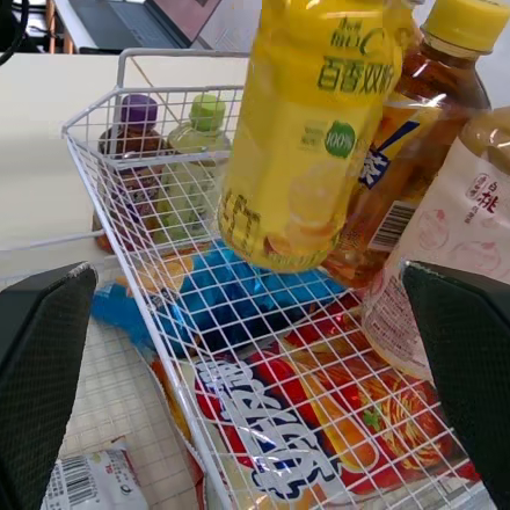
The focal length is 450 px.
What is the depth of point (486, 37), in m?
0.20
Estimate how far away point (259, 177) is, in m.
0.20
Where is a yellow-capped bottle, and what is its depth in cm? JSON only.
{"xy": [335, 23], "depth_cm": 15.3}
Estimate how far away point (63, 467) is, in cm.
26.8
